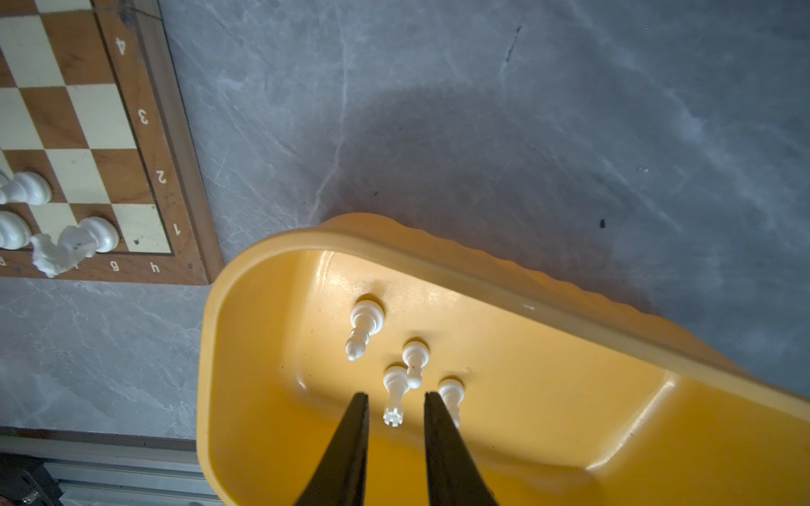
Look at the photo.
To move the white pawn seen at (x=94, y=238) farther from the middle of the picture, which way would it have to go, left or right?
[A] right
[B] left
B
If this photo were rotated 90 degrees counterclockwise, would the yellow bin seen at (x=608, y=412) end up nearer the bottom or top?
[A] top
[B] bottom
A
